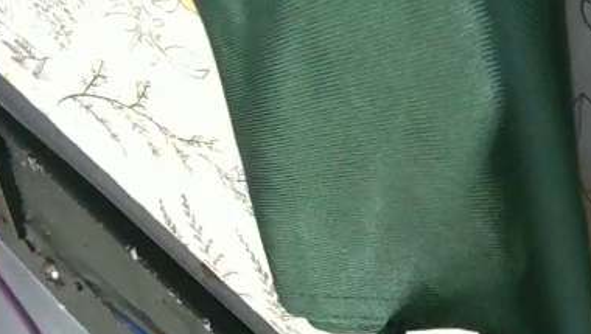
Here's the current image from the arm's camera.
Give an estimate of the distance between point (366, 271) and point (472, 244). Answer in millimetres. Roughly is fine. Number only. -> 35
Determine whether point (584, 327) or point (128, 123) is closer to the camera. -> point (584, 327)
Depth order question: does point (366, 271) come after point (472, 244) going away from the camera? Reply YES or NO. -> YES.
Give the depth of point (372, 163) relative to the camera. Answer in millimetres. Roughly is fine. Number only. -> 142
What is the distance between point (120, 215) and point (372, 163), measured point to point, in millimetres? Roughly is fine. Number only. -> 191
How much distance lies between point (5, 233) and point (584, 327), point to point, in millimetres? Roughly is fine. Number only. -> 392
